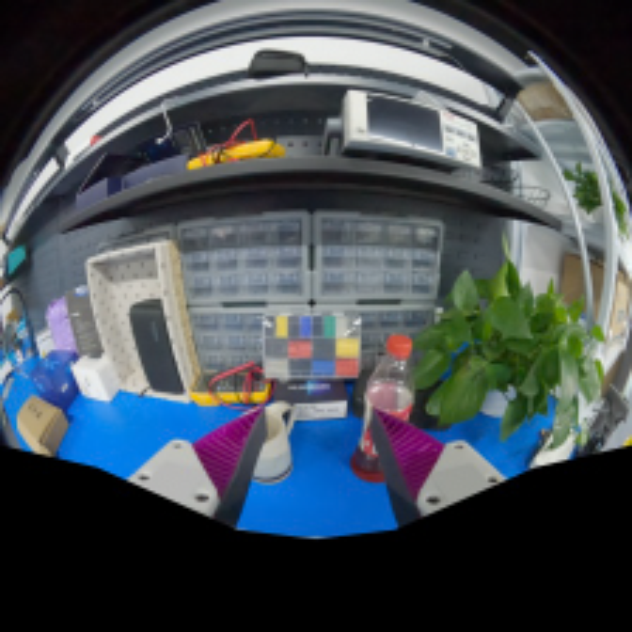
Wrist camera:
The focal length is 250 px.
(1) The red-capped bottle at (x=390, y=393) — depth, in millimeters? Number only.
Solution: 278
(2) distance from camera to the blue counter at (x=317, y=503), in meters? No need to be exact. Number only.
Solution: 0.28
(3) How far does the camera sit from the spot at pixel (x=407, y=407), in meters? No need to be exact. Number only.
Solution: 0.28
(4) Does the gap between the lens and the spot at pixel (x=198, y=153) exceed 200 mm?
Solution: Yep.
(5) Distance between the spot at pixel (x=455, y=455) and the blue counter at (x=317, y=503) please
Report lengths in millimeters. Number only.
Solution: 299
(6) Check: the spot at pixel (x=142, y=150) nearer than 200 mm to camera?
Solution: Nope.
